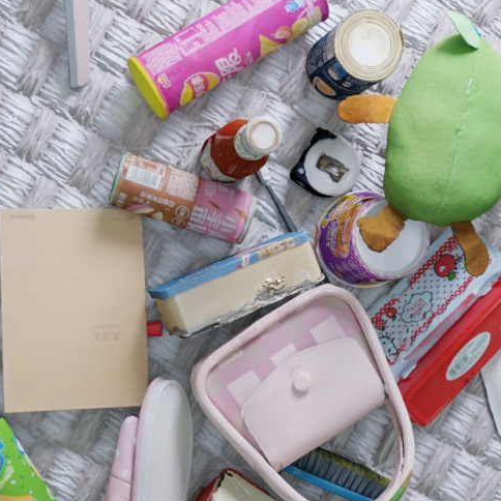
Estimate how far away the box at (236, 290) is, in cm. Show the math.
Edge pixels: (161, 317), (316, 254)
Real span ≈ 17.4 cm
Apparent span = √((316 - 161)² + (317 - 254)²) = 167 px
Focal length ≈ 950 px
Depth = focal length · real span / apparent span = 950 · 17.4 / 167 = 99.0 cm
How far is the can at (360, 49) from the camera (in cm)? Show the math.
Edge pixels: (313, 87), (396, 23)
Real span ≈ 11.0 cm
Apparent span = √((396 - 313)² + (87 - 23)²) = 105 px
Depth = focal length · real span / apparent span = 950 · 11.0 / 105 = 99.5 cm
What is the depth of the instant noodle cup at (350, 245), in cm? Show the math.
Edge pixels: (314, 240), (430, 240)
Real span ≈ 12.3 cm
Apparent span = 430 - 314 = 116 px
Depth = focal length · real span / apparent span = 950 · 12.3 / 116 = 100.7 cm
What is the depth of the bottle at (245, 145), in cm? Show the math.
Edge pixels: (205, 174), (277, 123)
Real span ≈ 8.6 cm
Apparent span = √((277 - 205)² + (174 - 123)²) = 88 px
Depth = focal length · real span / apparent span = 950 · 8.6 / 88 = 92.8 cm
